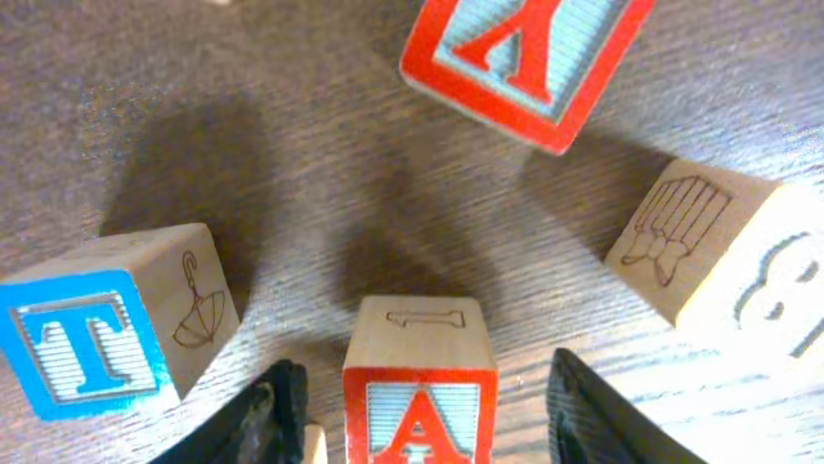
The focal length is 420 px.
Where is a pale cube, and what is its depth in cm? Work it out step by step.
Location: (721, 263)
Opposite edges: (709, 332), (744, 175)
Size in pixels = sqrt((744 - 709)^2 + (332 - 175)^2) = 161 px
Real size: about 2.9 cm
Depth = focal length * real size / size in pixels = 420 * 2.9 / 161 = 7.6 cm
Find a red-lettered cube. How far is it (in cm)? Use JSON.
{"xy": [523, 58], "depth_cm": 6.2}
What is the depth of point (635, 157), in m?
0.097
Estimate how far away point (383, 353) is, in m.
0.083
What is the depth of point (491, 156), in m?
0.098
